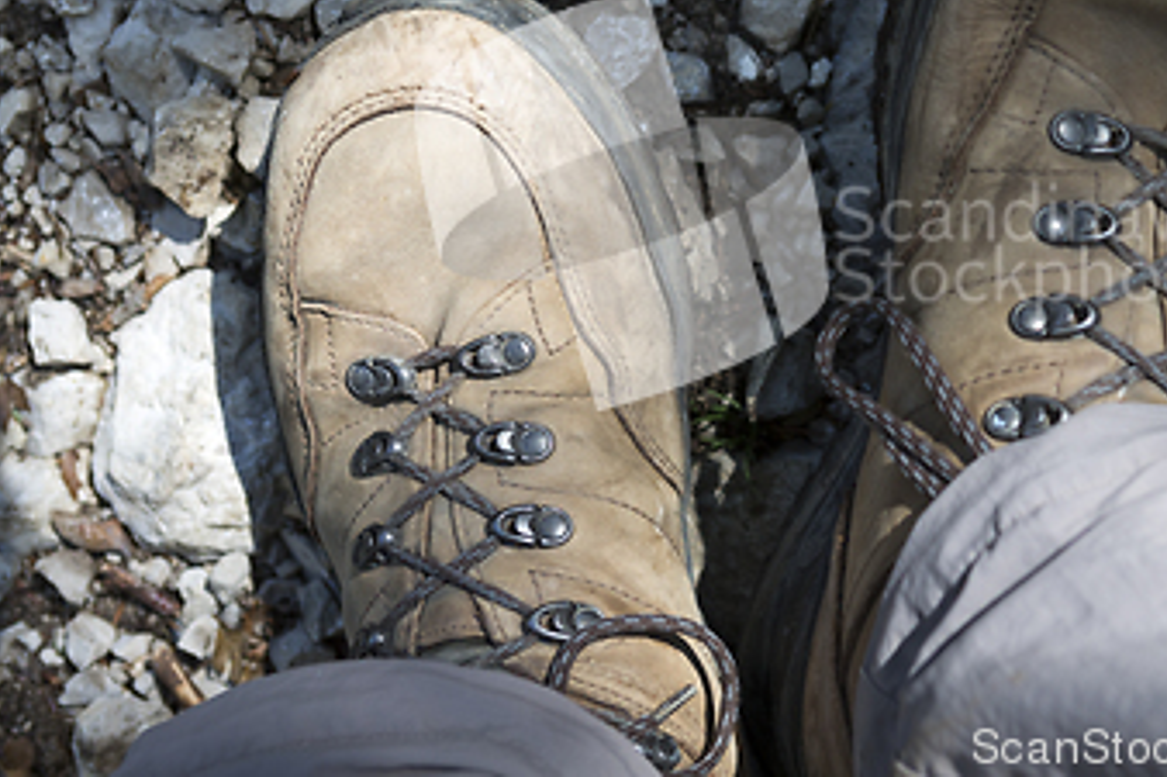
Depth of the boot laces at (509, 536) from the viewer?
approximately 14.7 inches
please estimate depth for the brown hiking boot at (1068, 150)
approximately 15.3 inches
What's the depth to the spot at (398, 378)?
approximately 15.4 inches
